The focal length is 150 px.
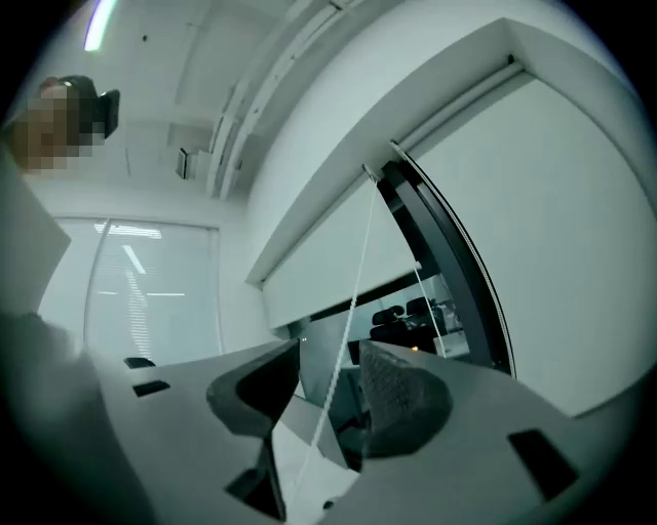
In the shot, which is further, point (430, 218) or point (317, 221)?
point (317, 221)

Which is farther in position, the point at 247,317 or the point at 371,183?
the point at 247,317

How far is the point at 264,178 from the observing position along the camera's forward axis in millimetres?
1220

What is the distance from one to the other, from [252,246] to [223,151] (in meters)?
1.00

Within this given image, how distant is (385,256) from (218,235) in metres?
1.59

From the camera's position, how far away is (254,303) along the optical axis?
4.303 feet

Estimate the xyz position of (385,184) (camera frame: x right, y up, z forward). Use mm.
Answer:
(258, 359, 616)

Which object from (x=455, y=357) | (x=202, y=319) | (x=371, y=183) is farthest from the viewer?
(x=202, y=319)

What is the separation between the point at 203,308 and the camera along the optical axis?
3.453 ft

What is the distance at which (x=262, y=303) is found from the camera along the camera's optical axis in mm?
1356

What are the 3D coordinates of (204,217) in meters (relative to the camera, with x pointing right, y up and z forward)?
(-1.284, 0.494, 1.339)

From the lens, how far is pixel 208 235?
1.31m

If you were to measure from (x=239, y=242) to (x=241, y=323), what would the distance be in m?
0.81

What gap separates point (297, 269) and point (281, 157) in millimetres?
798

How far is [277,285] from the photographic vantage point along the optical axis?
113.9 cm

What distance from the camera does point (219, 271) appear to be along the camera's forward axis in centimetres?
124.5

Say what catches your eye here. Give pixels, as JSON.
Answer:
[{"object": "chain", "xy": [344, 338]}]

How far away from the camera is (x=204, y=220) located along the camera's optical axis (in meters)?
1.33
